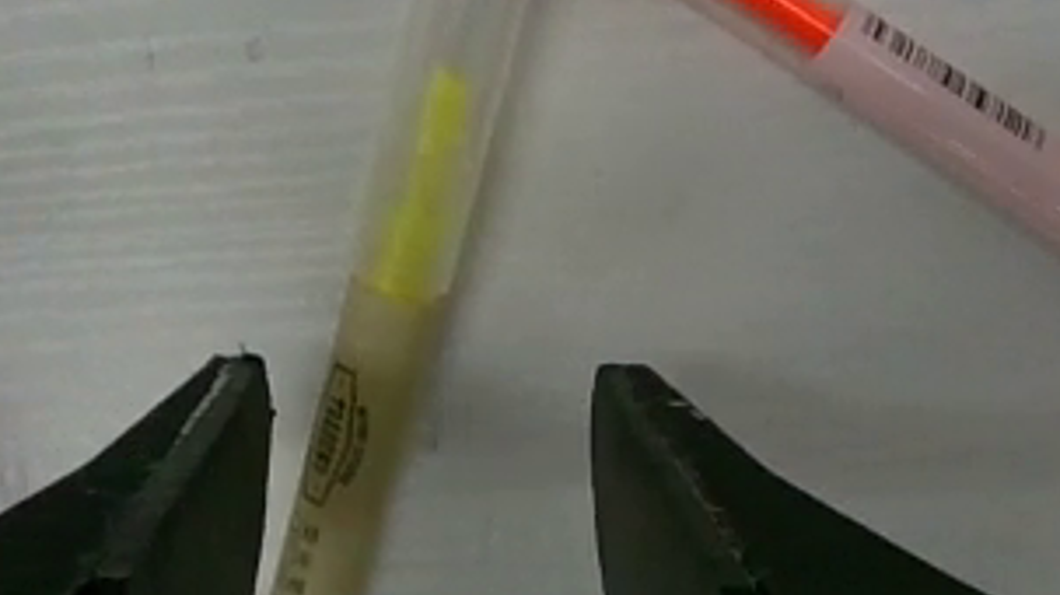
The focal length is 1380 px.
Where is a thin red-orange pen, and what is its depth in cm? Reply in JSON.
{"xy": [862, 57], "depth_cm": 15.3}
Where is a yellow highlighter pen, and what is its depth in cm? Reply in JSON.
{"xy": [474, 5], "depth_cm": 15.7}
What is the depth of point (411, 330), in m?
0.16
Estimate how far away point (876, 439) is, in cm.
16.6
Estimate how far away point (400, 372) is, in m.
0.16
